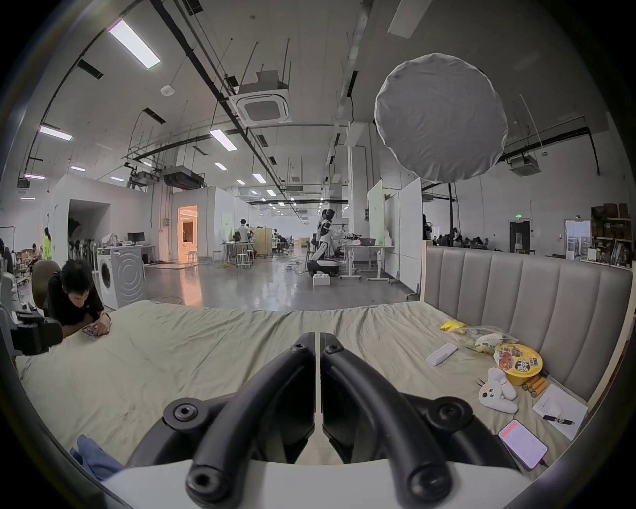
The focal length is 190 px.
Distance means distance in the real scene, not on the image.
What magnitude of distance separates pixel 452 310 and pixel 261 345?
0.893 meters

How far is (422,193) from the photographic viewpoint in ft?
7.690

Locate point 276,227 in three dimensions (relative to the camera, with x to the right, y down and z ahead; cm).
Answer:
(-166.1, -109.2, 725.5)

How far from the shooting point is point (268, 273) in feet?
15.397

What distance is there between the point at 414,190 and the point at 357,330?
2590 mm

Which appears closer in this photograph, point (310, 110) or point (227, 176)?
point (310, 110)

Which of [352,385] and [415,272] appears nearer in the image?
[352,385]

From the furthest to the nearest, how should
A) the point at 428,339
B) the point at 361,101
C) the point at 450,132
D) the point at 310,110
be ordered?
the point at 310,110
the point at 361,101
the point at 450,132
the point at 428,339

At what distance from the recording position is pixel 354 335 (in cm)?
71.3

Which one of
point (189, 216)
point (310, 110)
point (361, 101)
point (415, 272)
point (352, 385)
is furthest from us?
point (189, 216)

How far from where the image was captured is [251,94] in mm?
2206

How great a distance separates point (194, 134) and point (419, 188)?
20.444 ft

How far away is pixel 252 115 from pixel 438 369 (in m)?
4.149

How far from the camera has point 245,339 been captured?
0.671 metres

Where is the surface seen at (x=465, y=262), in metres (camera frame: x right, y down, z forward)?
(0.672, 0.034, 0.685)

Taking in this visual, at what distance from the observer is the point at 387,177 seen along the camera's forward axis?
20.181ft

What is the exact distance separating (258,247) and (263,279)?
121.52 inches

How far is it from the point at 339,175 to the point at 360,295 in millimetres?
5514

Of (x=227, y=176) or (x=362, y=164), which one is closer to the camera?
(x=362, y=164)

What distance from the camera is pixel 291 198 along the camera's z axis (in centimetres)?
744.9

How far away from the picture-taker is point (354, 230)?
5.802 meters

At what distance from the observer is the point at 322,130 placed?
5.633 meters

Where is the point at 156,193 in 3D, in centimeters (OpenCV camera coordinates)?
(-639.6, -244.9, 538.3)
